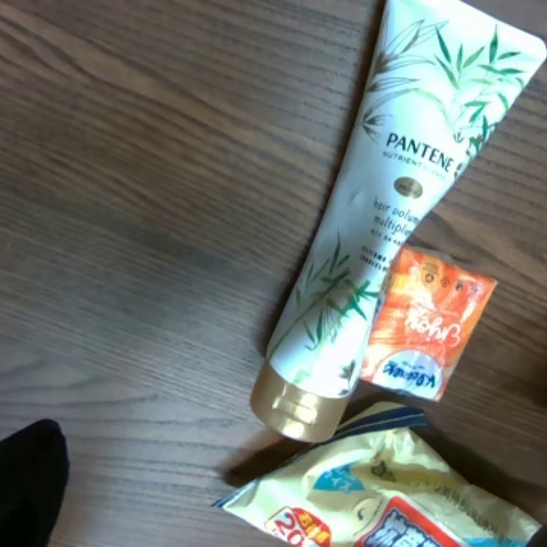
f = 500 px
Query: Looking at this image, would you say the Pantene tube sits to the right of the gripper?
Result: yes
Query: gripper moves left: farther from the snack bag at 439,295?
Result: yes
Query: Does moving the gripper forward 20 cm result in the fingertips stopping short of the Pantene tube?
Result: no
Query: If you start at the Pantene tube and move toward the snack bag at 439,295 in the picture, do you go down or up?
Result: down
